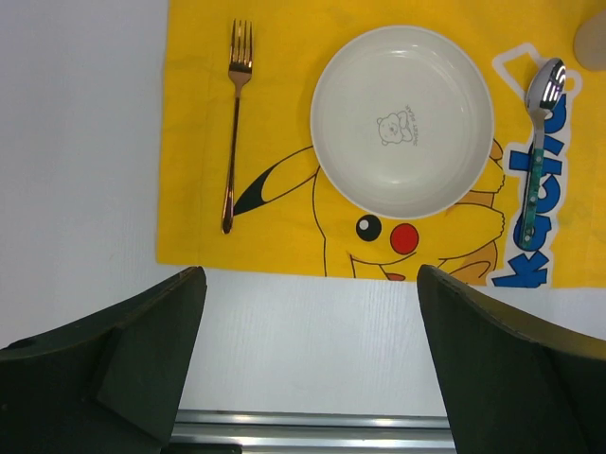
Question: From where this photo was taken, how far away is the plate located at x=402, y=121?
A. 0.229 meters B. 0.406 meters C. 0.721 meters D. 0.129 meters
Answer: B. 0.406 meters

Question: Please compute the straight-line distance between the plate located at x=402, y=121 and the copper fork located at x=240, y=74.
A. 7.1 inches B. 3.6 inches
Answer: A. 7.1 inches

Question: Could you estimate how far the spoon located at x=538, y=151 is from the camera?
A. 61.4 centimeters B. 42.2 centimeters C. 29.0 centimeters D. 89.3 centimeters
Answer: B. 42.2 centimeters

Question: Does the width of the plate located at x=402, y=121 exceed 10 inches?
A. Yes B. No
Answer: B. No

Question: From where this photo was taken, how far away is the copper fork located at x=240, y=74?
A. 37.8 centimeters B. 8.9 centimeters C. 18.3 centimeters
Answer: A. 37.8 centimeters

